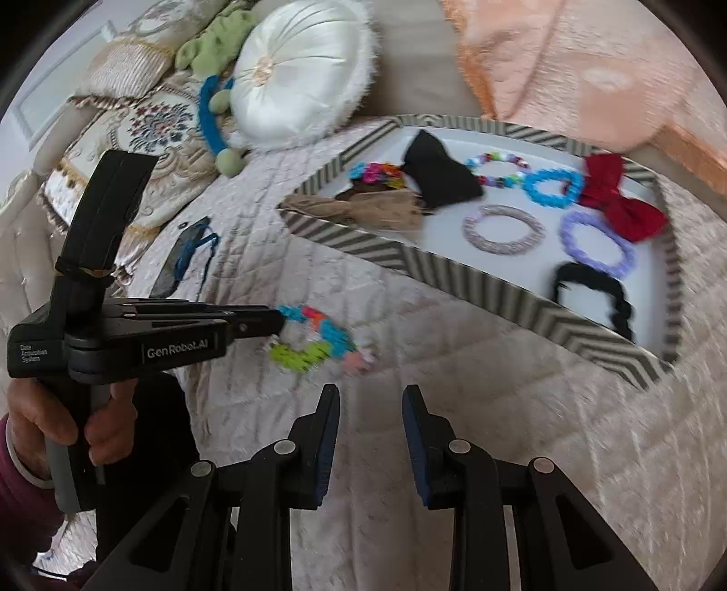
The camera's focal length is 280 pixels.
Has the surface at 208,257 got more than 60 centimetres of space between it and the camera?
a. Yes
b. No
b
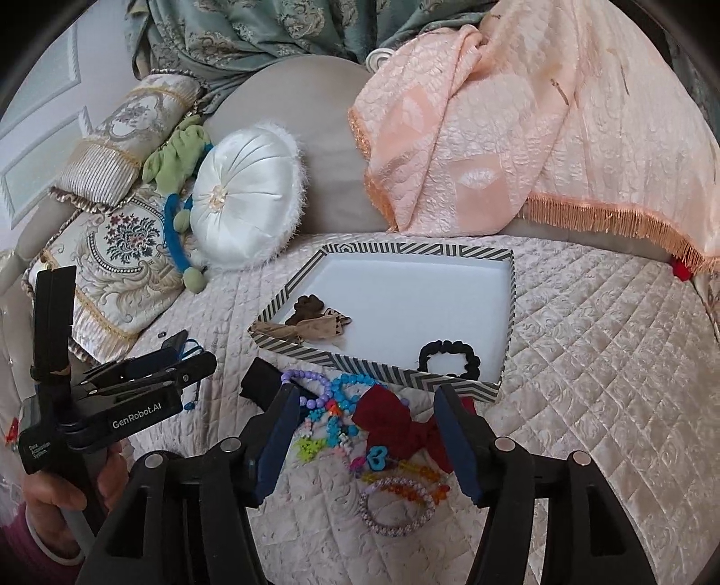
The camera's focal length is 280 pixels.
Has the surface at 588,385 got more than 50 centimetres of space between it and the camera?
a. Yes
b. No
b
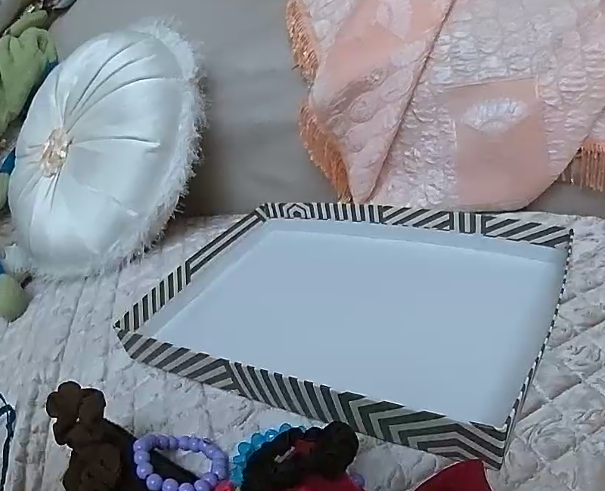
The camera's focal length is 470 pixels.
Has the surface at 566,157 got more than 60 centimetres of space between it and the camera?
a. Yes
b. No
b
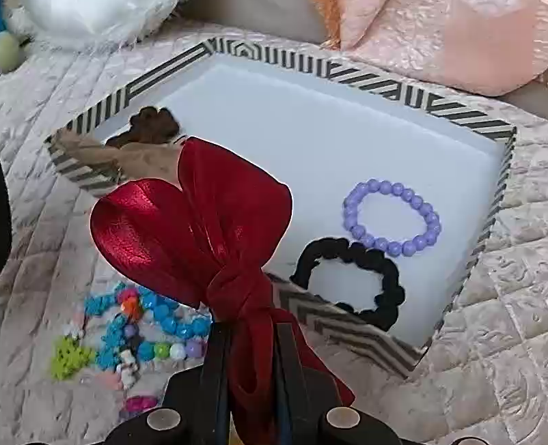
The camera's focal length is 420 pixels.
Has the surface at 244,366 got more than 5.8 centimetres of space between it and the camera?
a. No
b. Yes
b
